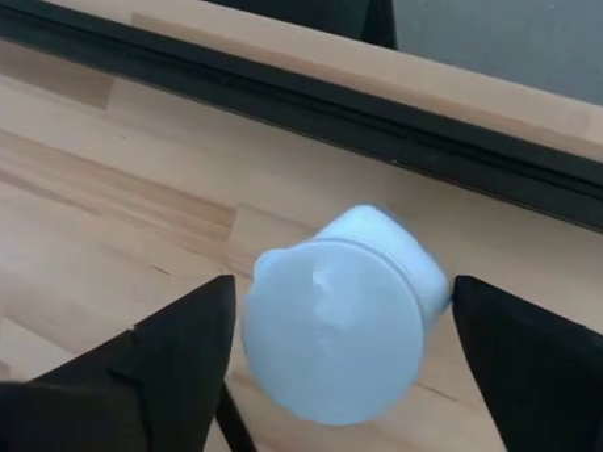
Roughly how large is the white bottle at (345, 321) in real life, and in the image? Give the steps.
True span: about 5.4 cm
Endpoints: (253, 369), (443, 272)
Span in the image = sqrt((443 - 253)^2 + (369 - 272)^2) = 213 px
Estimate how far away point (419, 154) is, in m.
0.151
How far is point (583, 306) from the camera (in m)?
0.148
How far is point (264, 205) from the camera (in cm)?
17.7
